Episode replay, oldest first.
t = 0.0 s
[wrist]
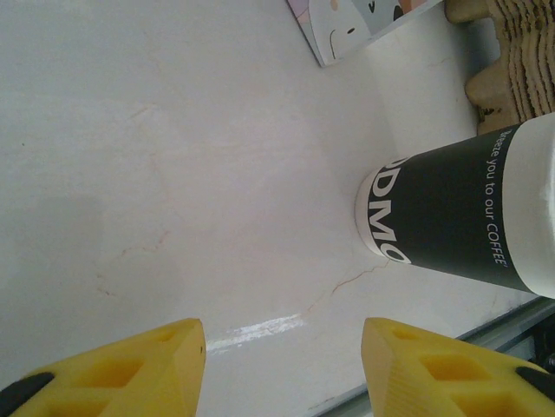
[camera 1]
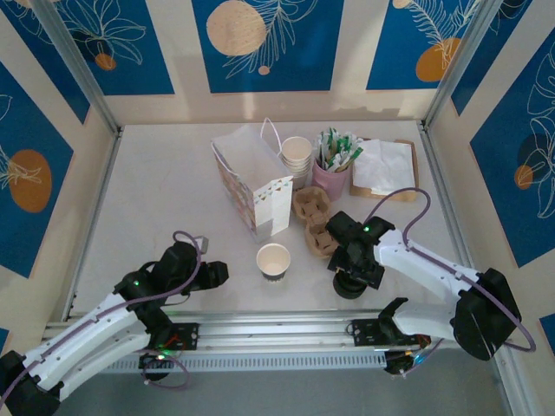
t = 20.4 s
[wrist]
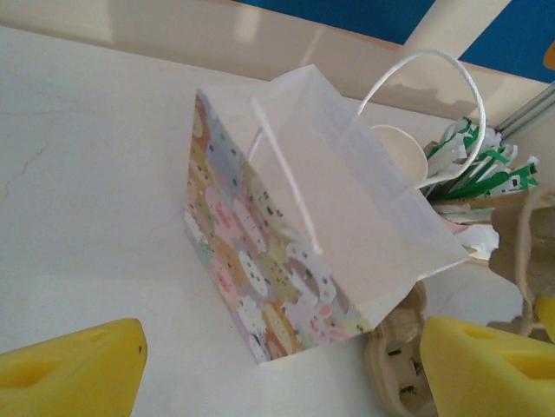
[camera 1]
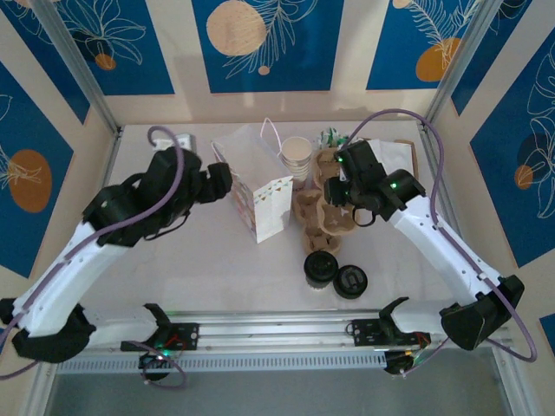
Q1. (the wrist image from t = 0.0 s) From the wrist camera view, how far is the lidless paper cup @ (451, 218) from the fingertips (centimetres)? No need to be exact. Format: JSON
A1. {"estimate_cm": 10}

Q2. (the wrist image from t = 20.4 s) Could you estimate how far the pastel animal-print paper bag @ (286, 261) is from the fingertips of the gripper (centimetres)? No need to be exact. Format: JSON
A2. {"estimate_cm": 16}

